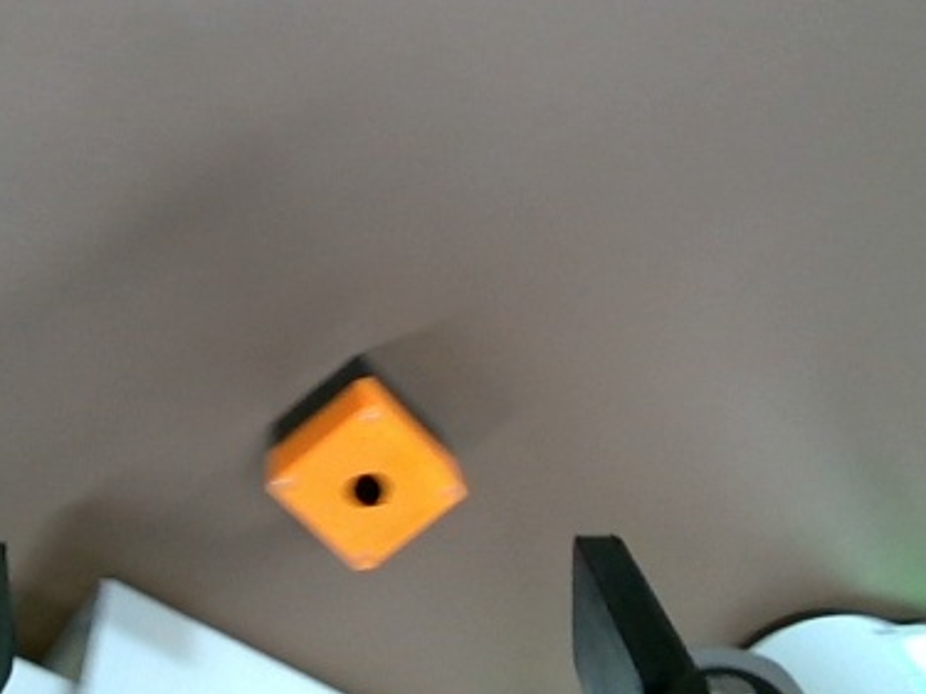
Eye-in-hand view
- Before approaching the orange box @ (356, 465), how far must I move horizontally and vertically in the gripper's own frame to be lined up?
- The sideways and vertical offset from the gripper's axis to the orange box @ (356, 465) is 0.6 inches to the right and 4.5 inches down.
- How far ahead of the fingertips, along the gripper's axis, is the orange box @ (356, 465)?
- Depth-wise, along the approach, the orange box @ (356, 465) lies in front of the fingers by 13.0 inches.
